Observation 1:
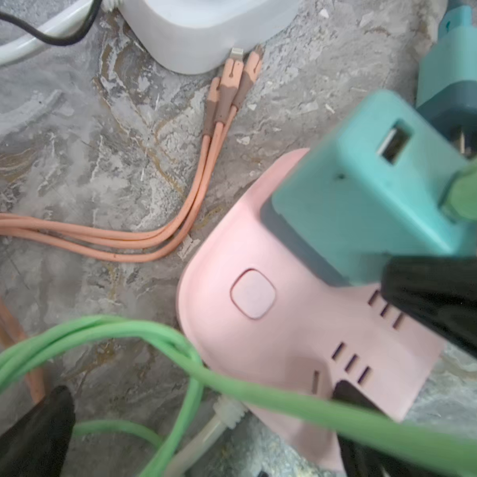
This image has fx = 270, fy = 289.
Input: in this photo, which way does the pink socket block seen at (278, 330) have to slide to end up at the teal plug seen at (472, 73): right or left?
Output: right
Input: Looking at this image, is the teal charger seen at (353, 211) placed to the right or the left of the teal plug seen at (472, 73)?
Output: left
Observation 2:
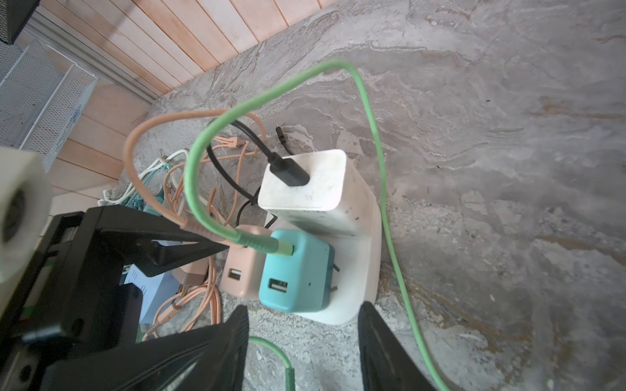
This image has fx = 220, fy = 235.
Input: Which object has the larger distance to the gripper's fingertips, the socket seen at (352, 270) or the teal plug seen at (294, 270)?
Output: the socket
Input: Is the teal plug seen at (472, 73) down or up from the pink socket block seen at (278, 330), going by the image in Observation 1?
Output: up
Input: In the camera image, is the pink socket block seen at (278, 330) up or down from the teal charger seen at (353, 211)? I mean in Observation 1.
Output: down
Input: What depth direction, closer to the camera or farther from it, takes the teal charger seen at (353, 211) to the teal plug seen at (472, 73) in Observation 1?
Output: farther
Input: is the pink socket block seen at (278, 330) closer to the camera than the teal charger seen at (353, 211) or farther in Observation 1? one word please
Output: farther
